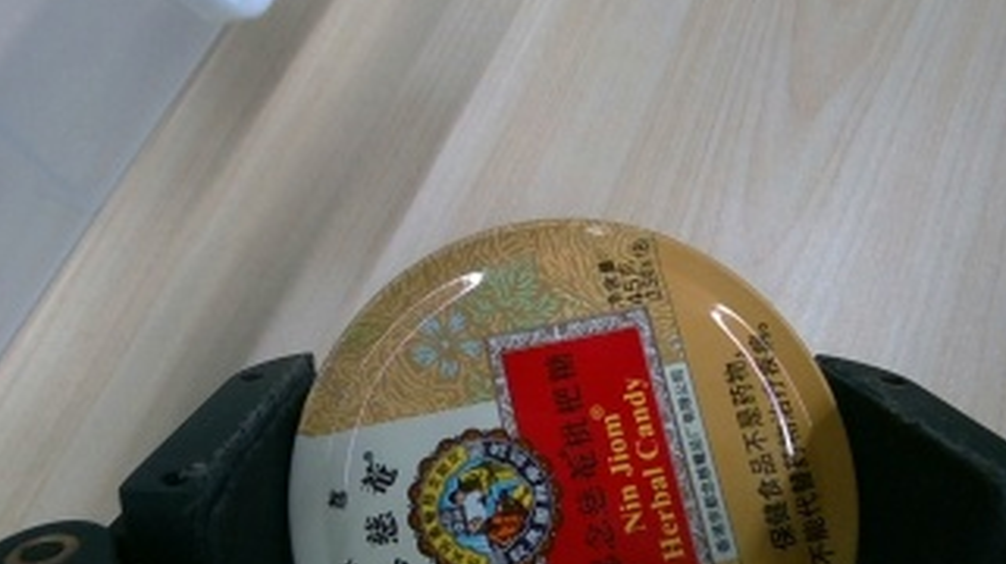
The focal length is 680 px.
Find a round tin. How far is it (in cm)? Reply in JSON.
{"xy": [571, 496], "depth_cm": 7.8}
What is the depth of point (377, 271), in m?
0.156
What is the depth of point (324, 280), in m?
0.154
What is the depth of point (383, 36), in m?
0.171
